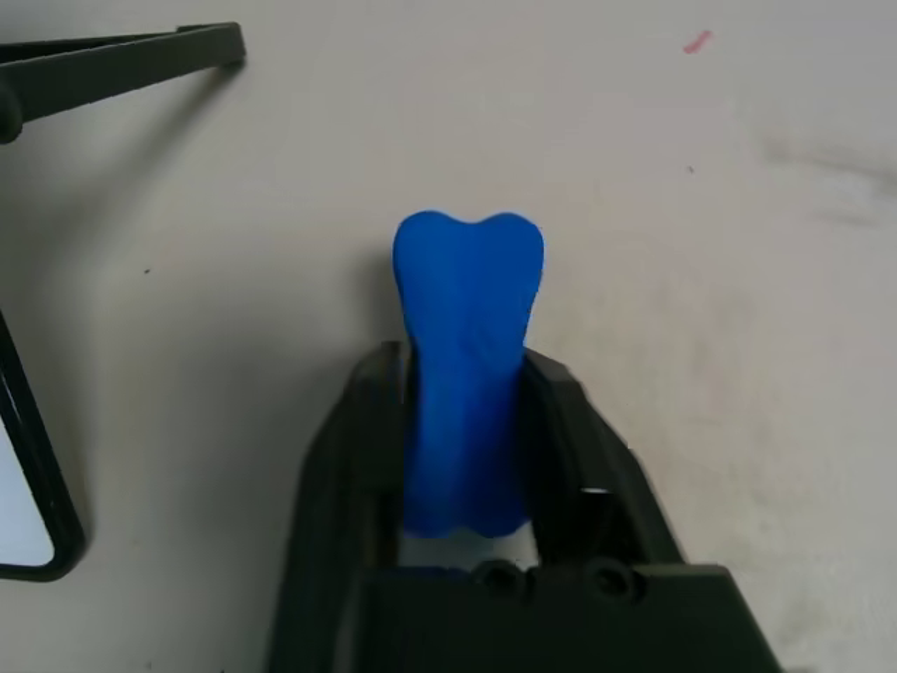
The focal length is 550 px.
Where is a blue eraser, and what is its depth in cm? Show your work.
Position in the image: (464, 365)
Edge pixels: (458, 527), (469, 222)
Span in pixels = sqrt((469 - 458)**2 + (527 - 222)**2) = 305 px
Physical span ~ 6.4 cm
Distance = focal length * physical span / span in pixels = 550 * 6.4 / 305 = 11.5 cm
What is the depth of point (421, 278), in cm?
11.7
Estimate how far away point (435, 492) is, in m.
0.110
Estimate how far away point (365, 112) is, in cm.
16.7
